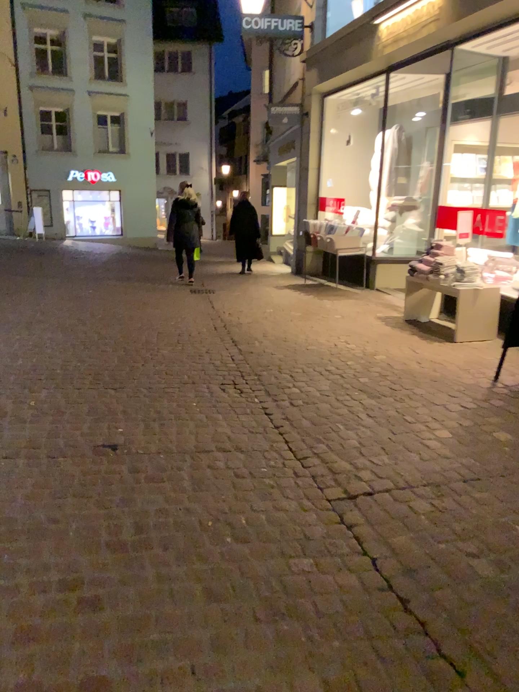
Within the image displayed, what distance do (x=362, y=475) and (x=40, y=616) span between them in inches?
62.7

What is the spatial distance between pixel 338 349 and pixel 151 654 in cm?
353

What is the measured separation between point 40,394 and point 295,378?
5.79 feet

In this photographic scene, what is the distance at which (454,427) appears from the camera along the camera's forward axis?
336 centimetres

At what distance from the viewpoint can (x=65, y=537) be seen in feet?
7.13

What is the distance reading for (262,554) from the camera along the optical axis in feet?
7.11

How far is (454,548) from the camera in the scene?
224 centimetres

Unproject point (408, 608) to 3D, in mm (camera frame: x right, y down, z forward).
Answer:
(502, 905, 1919)

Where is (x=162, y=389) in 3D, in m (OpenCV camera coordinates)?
(-0.66, 0.35, 3.93)

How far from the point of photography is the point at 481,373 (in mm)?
4293

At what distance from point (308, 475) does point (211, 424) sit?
803 millimetres

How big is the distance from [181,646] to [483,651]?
0.92 metres

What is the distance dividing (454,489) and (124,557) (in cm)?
153

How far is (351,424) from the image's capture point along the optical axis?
3.43m

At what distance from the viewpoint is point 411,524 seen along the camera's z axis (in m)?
2.40

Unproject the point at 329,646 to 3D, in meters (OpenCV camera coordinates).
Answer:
(0.22, 0.93, 1.74)

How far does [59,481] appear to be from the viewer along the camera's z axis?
8.54ft

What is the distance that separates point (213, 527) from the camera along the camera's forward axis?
232cm
